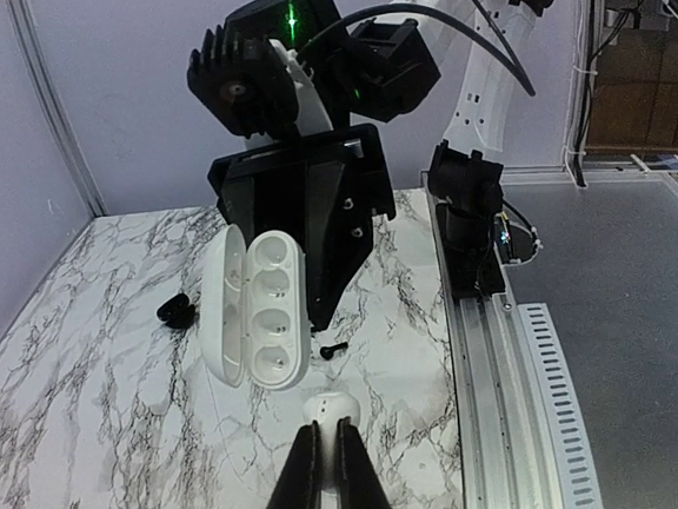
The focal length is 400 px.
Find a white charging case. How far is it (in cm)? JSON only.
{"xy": [253, 330], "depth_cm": 15.4}
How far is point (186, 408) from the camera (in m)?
0.394
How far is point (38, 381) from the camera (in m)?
0.440
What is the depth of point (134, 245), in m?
0.671
